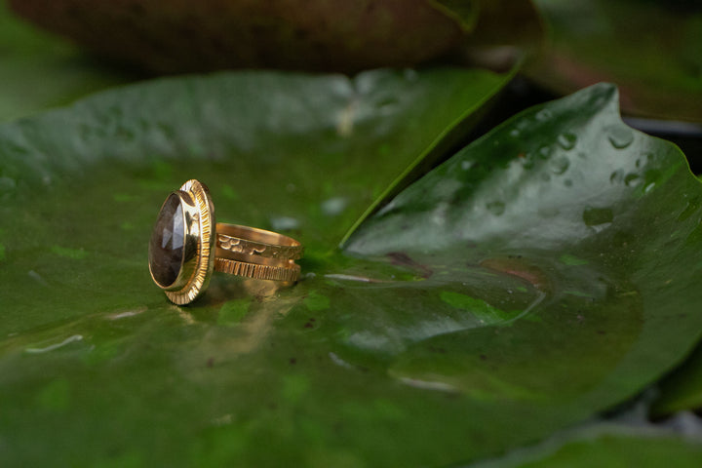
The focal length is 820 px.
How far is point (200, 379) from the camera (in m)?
0.127
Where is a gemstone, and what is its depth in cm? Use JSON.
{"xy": [168, 243], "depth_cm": 15.2}
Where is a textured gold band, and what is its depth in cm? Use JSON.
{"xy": [257, 270], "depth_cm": 15.7}
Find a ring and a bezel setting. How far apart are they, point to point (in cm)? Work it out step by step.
Ring: at (209, 236), depth: about 15.4 cm
Bezel setting: at (193, 244), depth: about 15.4 cm
Gap in the image plane: about 0.3 cm
Depth gap = 15.4 - 15.4 = 0.0 cm
Distance = sqrt(gap in the image plane^2 + depth gap^2) = sqrt(0.3^2 + 0.0^2) = 0.3 cm
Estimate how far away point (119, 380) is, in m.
0.127
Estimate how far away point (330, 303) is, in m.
0.143
